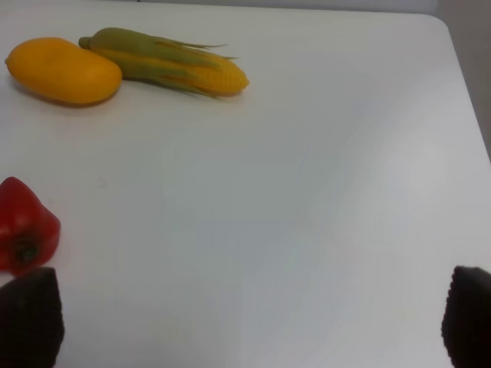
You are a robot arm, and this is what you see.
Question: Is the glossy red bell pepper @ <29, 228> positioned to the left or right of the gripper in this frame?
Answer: left

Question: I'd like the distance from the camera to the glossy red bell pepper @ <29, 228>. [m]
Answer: around 0.347 m

